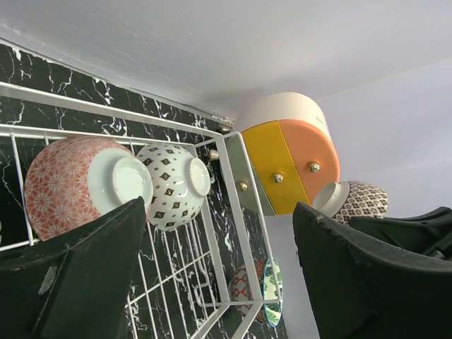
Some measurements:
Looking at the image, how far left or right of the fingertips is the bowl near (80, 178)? About 10.6 cm left.
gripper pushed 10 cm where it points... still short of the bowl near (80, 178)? No
